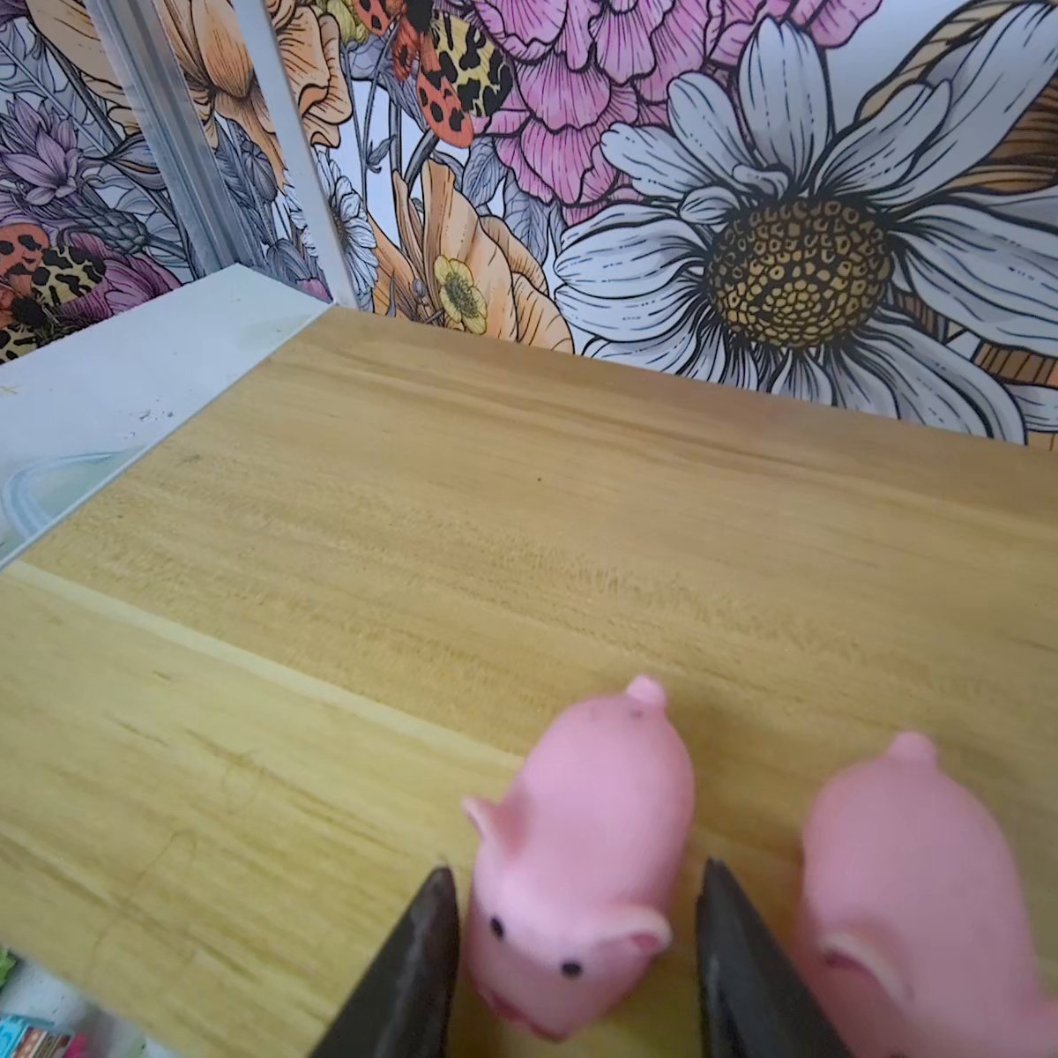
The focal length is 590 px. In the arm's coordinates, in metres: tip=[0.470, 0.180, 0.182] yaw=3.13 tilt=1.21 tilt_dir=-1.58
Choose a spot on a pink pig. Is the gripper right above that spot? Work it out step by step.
Pink pig: at (590, 927)
Where the gripper would land: (569, 899)
Offset right in the image ≈ 0.003 m
Offset up in the image ≈ -0.008 m
Image right, in the arm's axes = (cos(yaw), sin(yaw)) = (cos(3.13), sin(3.13)) = (-1.000, 0.012)
Image up, in the arm's axes = (-sin(yaw), cos(yaw)) = (-0.012, -1.000)
Move = offset right * image right + offset up * image up = 0.003 * (-1.000, 0.012) + (-0.008) * (-0.012, -1.000) = (-0.003, 0.008) m
Target = tip + move = (0.470, 0.180) + (-0.003, 0.008) = (0.467, 0.188) m
Distance to move = sqrt((-0.003)^2 + 0.008^2) = 0.009 m
Lined up (within 0.02 m)? 0.009 < 0.02, so yes
